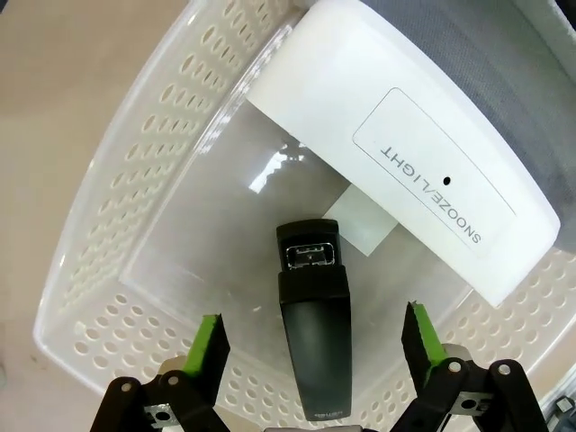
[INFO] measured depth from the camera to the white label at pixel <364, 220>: 17.3 cm
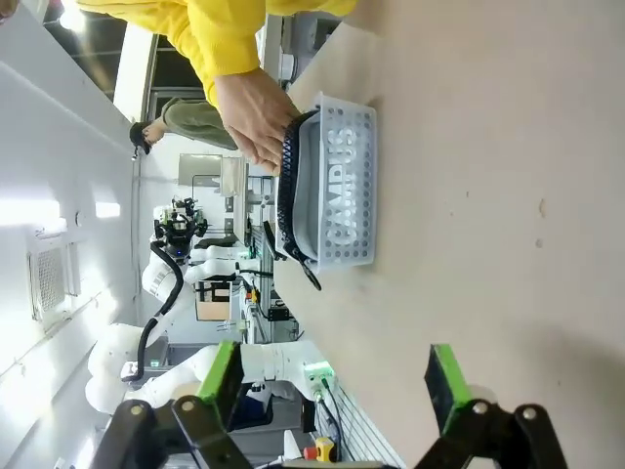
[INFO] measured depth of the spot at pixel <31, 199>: 201.5 cm
